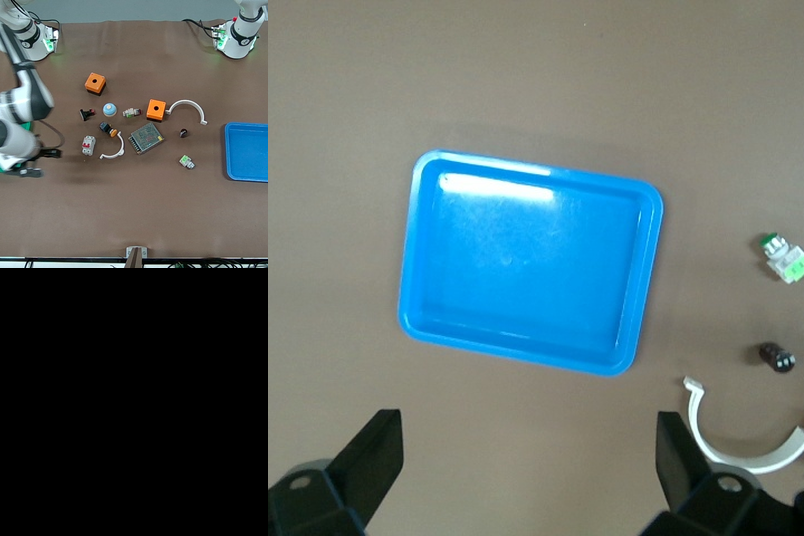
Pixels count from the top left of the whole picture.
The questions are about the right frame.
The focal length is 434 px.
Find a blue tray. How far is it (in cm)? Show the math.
Location: (531, 260)
Opposite edges: (404, 239), (649, 283)
Size in pixels = √((649 - 404)² + (283 - 239)²) = 249 px
Physical size ≈ 33.7 cm
Distance = focal length × physical size / size in pixels = 434 × 33.7 / 249 = 58.7 cm
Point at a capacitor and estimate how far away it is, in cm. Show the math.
Location: (776, 358)
Opposite edges: (758, 346), (792, 368)
Size in pixels = √((792 - 758)² + (368 - 346)²) = 40 px
Physical size ≈ 5.0 cm
Distance = focal length × physical size / size in pixels = 434 × 5.0 / 40 = 54.2 cm
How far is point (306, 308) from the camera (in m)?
0.647
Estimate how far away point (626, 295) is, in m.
0.598
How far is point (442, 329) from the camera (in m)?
0.618
